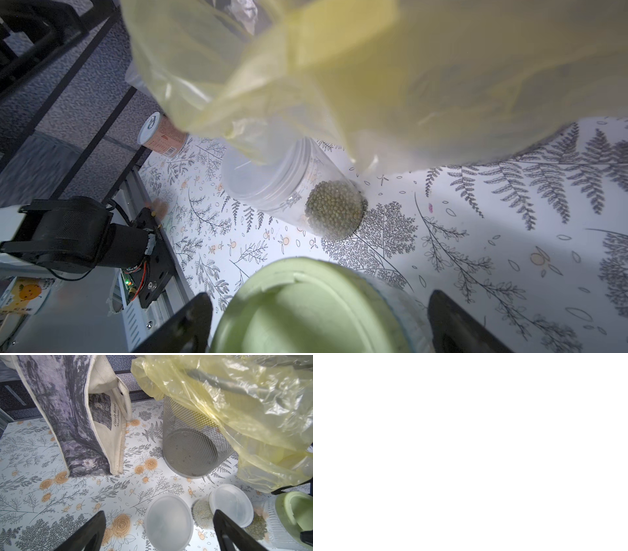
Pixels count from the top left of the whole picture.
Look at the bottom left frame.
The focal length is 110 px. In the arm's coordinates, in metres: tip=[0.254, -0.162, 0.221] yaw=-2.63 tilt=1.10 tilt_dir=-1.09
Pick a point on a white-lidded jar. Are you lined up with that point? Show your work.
White-lidded jar: pixel (169, 521)
Spot straight below the gripper: (156, 519)
Offset right in the image: about 0.014 m
Offset up in the image: about -0.001 m
Image right, in the arm's axes = (cos(yaw), sin(yaw)) = (cos(-2.63), sin(-2.63)) = (-0.872, -0.490)
Image up, in the arm's axes = (-sin(yaw), cos(yaw)) = (0.490, -0.872)
Move = offset right * image right + offset up * image up = 0.014 * (-0.872, -0.490) + (-0.001) * (0.490, -0.872) = (-0.013, -0.006) m
New position = tip + move = (0.254, -0.162) + (-0.013, -0.006) = (0.241, -0.168) m
Distance to move = sqrt((-0.013)^2 + (-0.006)^2) = 0.014 m
Lined up (within 0.02 m)? 0.014 < 0.02, so yes
